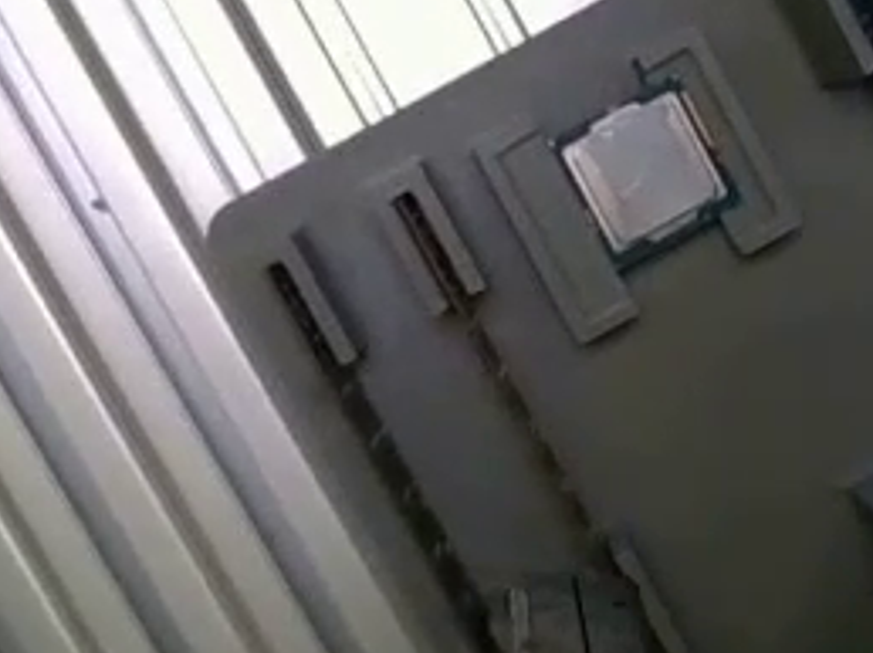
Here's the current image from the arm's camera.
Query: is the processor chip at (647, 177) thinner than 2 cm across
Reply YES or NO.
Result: NO
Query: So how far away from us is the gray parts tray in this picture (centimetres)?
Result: ~33.9 cm
